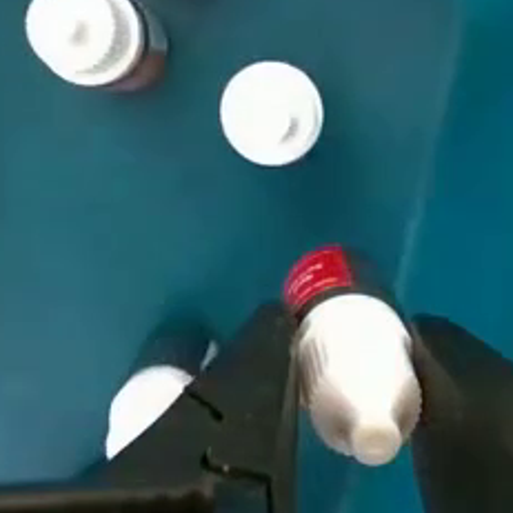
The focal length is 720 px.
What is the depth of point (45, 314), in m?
0.17
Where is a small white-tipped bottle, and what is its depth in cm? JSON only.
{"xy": [360, 391], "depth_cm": 9.1}
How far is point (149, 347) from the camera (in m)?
0.16
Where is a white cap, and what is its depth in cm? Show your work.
Pixel: (272, 105)
Endpoints: (220, 114), (323, 114)
Apparent size = 323 - 220 = 103 px
Real size ≈ 1.8 cm
Depth = focal length · real size / apparent size = 720 · 1.8 / 103 = 12.6 cm
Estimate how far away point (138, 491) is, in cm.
3.5
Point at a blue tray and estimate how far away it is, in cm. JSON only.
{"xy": [49, 214], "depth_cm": 16.3}
